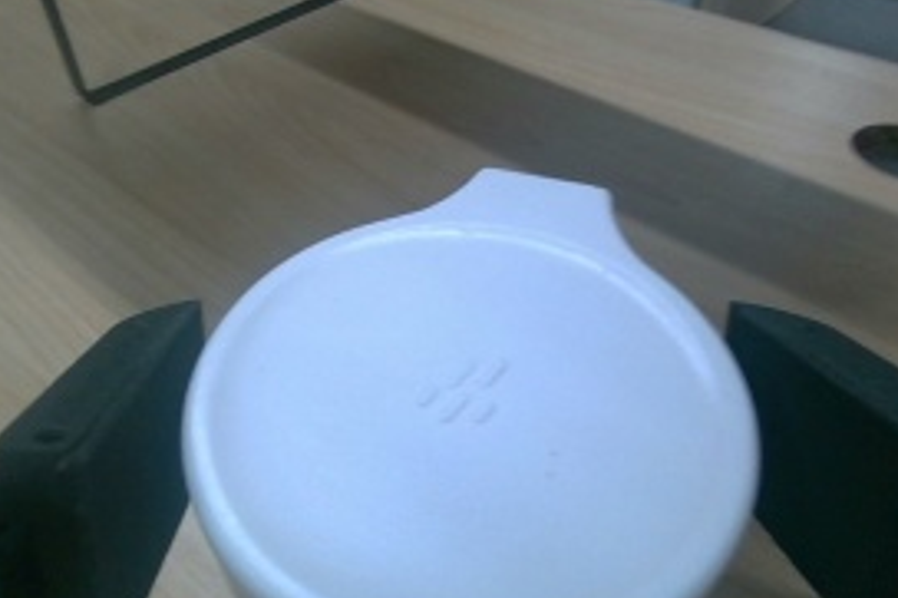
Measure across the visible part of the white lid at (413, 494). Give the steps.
Physical size ≈ 5.8 cm
Edge pixels: (227, 577), (732, 355)
Size in pixels = √((732 - 227)² + (577 - 355)²) = 552 px
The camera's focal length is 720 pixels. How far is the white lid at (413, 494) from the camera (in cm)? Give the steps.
Depth = focal length · physical size / size in pixels = 720 · 5.8 / 552 = 7.6 cm
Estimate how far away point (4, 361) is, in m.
0.315
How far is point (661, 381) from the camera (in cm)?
7.8
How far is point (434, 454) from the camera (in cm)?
7.2
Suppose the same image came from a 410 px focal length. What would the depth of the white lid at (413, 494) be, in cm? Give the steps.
Depth = focal length · physical size / size in pixels = 410 · 5.8 / 552 = 4.3 cm
